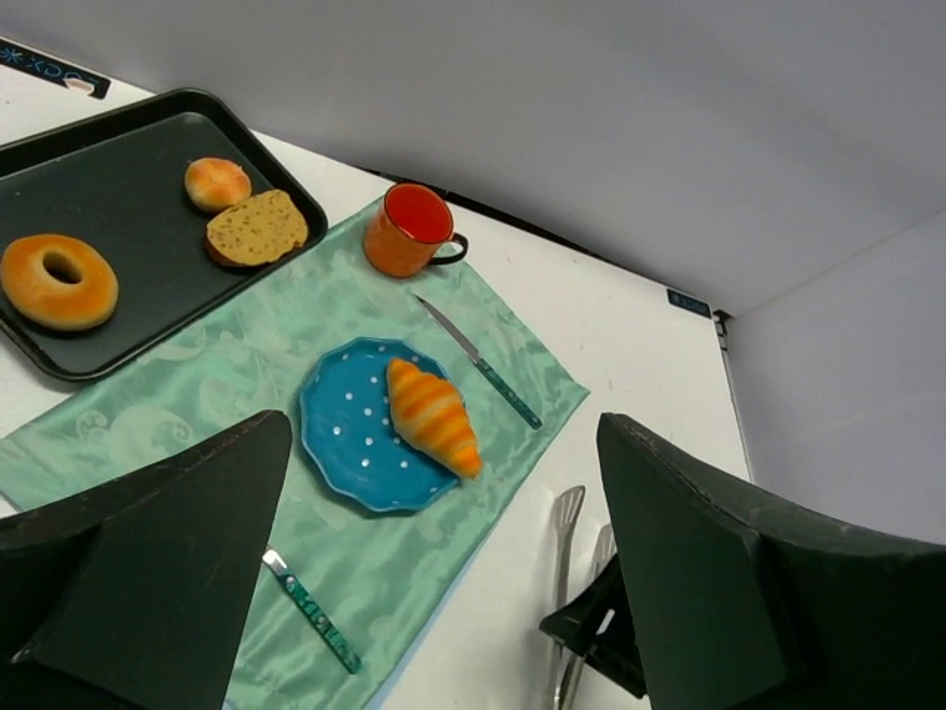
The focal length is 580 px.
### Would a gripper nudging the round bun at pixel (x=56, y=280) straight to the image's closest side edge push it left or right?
left

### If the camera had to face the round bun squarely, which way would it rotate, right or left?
left

